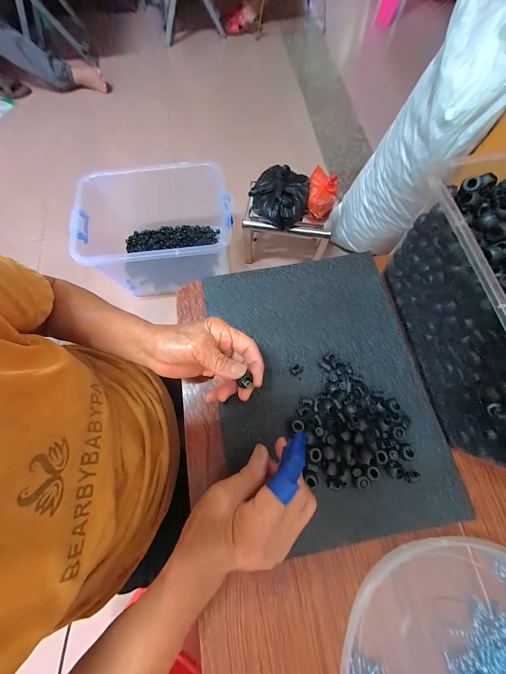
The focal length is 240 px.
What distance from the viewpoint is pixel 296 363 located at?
301 millimetres

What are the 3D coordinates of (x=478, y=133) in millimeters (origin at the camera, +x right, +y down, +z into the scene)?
(415, -375, 437)

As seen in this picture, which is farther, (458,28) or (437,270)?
(458,28)

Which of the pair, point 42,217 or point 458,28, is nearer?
point 458,28

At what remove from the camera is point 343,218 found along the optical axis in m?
0.904

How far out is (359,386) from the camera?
0.932 feet

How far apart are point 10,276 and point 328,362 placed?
0.343m

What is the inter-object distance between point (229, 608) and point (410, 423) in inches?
10.58

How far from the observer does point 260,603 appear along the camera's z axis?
0.773 feet

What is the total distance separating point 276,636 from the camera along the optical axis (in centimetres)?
23.2

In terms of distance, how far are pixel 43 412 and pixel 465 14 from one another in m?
0.847

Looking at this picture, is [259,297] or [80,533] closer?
[80,533]

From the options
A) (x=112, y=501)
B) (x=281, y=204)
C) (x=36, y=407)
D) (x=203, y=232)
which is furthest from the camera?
(x=203, y=232)

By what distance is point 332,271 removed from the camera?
335 mm

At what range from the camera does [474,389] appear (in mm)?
224

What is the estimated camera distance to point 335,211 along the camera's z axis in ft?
3.115

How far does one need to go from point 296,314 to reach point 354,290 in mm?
91

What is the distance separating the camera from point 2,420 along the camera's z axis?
0.569 feet

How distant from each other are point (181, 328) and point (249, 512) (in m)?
0.166

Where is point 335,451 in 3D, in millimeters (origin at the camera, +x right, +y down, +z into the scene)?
(90, 125, 258)

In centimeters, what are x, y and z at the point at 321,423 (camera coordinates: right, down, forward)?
(7.8, 9.8, 27.0)

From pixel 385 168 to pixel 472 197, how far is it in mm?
508

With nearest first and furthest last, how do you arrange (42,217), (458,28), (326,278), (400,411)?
1. (400,411)
2. (326,278)
3. (458,28)
4. (42,217)
